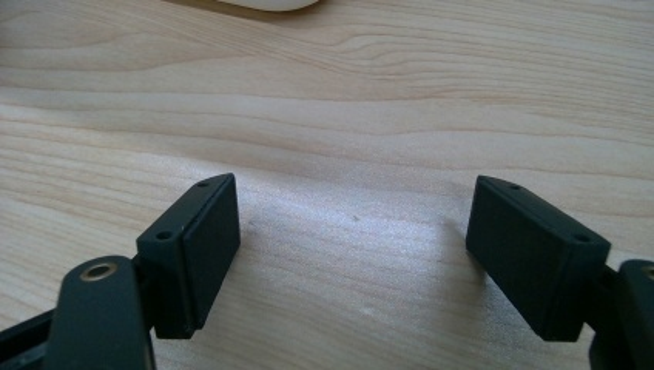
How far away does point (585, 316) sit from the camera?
62mm

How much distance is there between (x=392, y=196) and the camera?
0.359 feet

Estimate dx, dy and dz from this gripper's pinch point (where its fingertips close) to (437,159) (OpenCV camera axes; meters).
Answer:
(0.030, -0.015, 0.004)

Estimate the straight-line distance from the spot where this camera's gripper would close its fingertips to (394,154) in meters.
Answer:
0.023

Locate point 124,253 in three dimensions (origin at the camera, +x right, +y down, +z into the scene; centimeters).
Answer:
(-6.1, 2.1, 10.0)

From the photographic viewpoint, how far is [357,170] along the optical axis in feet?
0.375

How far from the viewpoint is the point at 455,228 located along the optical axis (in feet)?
0.342

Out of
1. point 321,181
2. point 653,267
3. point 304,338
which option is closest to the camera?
point 653,267

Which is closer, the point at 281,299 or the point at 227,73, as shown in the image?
the point at 281,299

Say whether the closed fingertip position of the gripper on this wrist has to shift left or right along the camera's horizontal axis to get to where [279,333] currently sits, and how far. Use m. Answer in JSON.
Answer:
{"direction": "left", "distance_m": 0.021}

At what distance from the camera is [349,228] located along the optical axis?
0.341 feet

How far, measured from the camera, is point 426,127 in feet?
0.404

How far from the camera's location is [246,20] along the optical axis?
0.152 m

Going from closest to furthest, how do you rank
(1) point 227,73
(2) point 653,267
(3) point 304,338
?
(2) point 653,267 → (3) point 304,338 → (1) point 227,73

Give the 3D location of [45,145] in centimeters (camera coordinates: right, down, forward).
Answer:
(-10.1, -1.4, 11.9)

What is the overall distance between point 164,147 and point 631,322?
0.424ft

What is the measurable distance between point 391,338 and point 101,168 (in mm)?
108

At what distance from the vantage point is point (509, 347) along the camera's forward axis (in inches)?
3.46

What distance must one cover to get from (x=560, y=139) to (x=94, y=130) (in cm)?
17.0

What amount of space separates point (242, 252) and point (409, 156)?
64mm

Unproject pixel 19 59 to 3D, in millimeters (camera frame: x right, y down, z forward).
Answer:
(-129, -53, 140)

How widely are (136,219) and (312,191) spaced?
56mm

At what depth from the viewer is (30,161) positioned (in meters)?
0.116

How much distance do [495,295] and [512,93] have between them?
0.266 feet

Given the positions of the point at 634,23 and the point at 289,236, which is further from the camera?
the point at 634,23

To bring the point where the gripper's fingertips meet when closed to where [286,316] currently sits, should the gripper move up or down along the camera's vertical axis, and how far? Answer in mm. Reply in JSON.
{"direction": "down", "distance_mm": 30}
